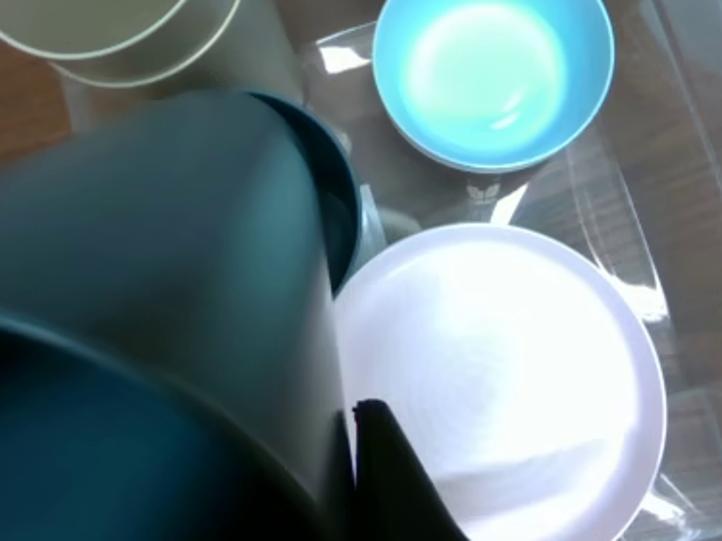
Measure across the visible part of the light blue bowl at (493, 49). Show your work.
True size ≈ 12.1 cm
Opposite edges: (374, 56), (613, 56)
Apparent size = 613 − 374 = 239 px
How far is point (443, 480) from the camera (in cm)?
33.9
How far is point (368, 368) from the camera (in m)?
0.35
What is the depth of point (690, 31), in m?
0.26
